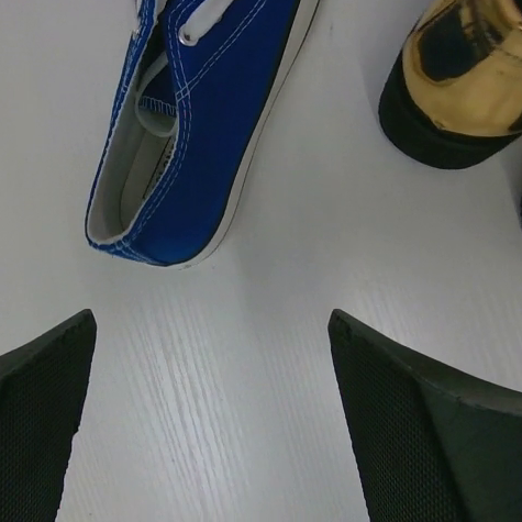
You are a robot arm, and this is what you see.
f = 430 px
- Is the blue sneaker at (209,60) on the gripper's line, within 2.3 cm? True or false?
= False
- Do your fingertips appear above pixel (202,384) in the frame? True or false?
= True
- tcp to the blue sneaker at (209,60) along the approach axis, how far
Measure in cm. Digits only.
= 11
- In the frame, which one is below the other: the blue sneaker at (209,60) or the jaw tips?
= The jaw tips
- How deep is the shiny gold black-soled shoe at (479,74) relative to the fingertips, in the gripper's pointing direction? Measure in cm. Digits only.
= 8
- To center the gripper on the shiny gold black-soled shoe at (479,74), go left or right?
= right
